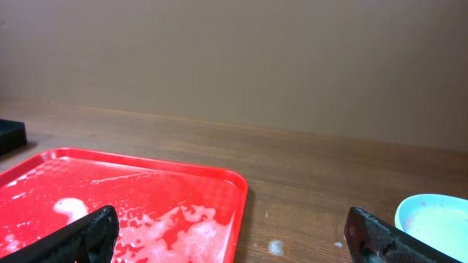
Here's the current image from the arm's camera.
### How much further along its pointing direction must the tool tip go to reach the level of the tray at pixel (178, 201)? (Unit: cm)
Around 21.5 cm.

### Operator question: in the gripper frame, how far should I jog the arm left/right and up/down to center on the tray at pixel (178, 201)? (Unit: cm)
8.5 cm to the left / 18.0 cm down.

